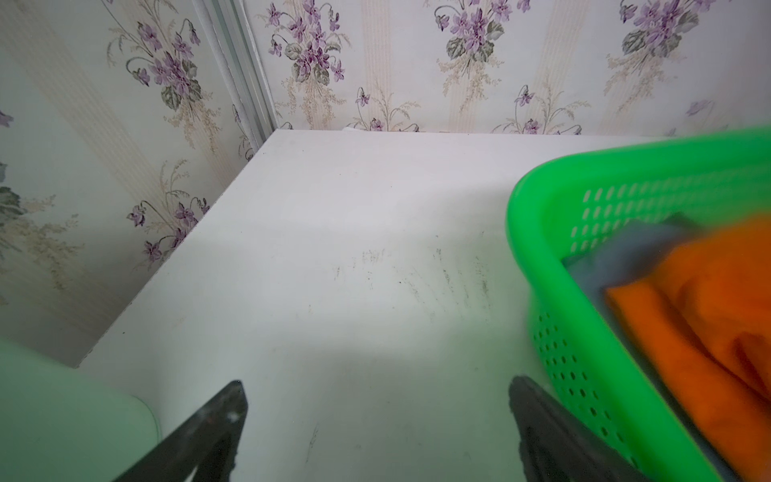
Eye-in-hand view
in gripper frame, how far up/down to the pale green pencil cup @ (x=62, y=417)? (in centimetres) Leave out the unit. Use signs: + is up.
-3.3
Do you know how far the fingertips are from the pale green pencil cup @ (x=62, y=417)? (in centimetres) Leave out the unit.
14.7
